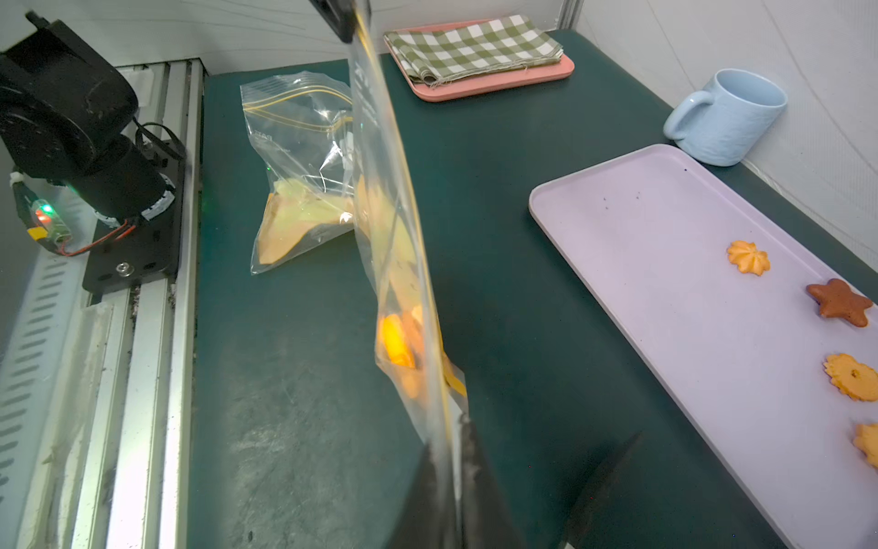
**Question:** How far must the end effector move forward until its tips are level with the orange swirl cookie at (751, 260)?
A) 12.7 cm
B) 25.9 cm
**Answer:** B

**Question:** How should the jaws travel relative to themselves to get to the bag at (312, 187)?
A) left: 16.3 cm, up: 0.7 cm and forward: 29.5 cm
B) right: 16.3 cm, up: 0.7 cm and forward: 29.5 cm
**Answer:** A

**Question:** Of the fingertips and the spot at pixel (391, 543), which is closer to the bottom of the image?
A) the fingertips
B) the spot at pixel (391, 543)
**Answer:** B

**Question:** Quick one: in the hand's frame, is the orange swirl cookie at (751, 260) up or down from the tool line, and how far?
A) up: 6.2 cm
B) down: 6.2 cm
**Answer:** B

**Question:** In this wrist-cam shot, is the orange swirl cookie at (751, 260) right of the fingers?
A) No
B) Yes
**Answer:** B

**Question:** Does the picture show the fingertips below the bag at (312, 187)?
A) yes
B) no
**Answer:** A

